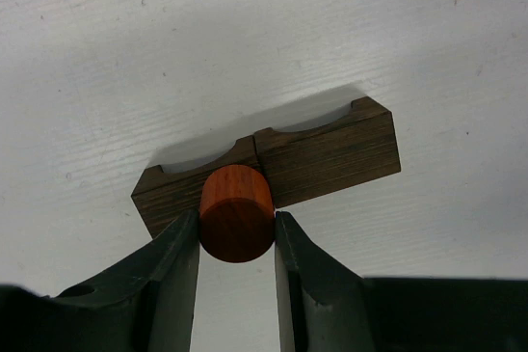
what's the real distance the dark brown wooden block @ (326, 148) to the reddish-orange cylinder @ (237, 212)

5 cm

To pick up the reddish-orange cylinder, how wide is it across?

3 cm

Of the white table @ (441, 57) and the reddish-orange cylinder, which is a longer way from the camera?

the white table

Please estimate the real-world length of the reddish-orange cylinder, taking its longest visible dimension.

4 cm

